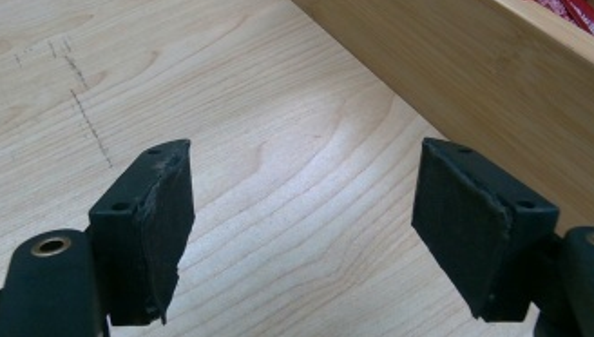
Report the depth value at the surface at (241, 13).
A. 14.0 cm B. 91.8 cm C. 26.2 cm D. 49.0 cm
C. 26.2 cm

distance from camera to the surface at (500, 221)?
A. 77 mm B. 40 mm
A. 77 mm

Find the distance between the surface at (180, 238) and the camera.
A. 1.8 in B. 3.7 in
B. 3.7 in

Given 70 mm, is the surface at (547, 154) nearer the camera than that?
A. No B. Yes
A. No

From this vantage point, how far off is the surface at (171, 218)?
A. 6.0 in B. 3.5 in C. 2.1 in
B. 3.5 in

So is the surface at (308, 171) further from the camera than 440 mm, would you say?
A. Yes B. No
B. No

